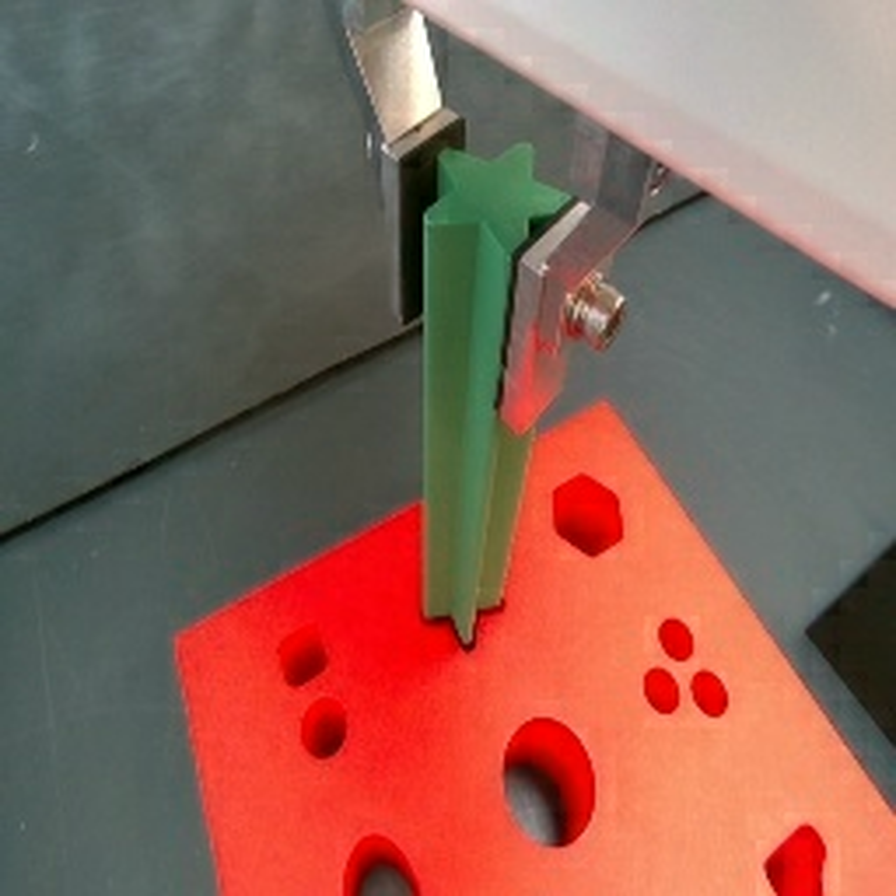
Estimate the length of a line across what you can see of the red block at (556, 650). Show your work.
Actual size ≈ 25.2 cm
Opposite edges: (180, 650), (775, 650)
Size in the image = 775 - 180 = 595 px
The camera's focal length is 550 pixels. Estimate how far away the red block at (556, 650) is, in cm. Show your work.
Distance from the camera = focal length × actual size / size in the image = 550 × 25.2 / 595 = 23.3 cm
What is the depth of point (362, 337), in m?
0.37
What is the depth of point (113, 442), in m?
0.32
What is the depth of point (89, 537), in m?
0.30
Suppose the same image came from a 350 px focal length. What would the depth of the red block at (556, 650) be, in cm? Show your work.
Distance from the camera = focal length × actual size / size in the image = 350 × 25.2 / 595 = 14.8 cm
